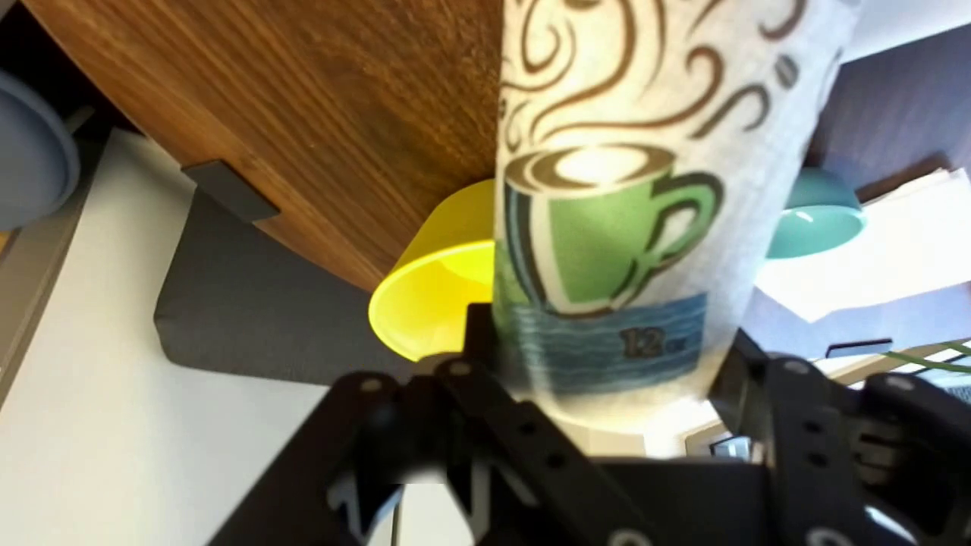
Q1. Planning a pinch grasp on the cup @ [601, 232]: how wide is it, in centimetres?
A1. 4.3 centimetres

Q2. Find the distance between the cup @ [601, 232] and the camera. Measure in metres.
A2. 0.112 metres

